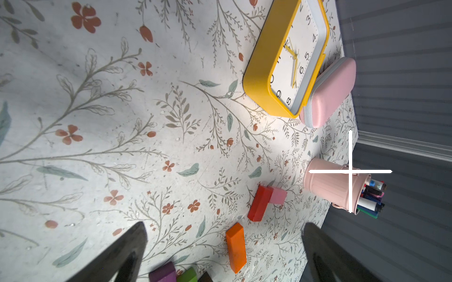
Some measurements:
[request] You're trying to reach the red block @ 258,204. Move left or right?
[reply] right
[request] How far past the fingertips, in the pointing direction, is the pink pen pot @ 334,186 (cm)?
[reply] 21.4 cm
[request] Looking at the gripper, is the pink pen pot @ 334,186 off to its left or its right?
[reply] right
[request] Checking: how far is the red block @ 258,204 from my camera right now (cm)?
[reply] 28.1 cm
